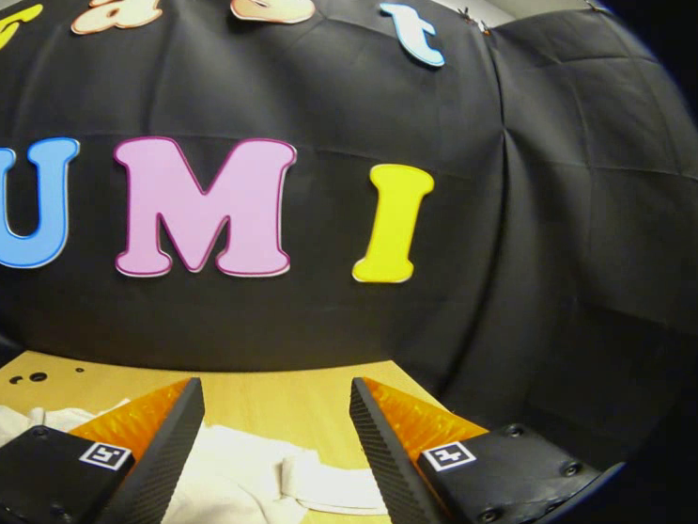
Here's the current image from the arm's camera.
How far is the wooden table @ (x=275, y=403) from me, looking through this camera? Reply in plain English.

Maybe 0.597 m.

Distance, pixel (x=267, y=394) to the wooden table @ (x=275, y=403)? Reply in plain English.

It's about 0.042 m.

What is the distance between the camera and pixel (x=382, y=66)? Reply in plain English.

I'd estimate 0.607 m.

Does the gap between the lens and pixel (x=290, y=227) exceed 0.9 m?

Nope.

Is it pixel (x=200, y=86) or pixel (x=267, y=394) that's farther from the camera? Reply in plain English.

My answer is pixel (x=267, y=394).

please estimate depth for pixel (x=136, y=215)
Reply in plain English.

That's 0.470 m.

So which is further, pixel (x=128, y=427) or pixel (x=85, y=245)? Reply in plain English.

Pixel (x=85, y=245) is more distant.

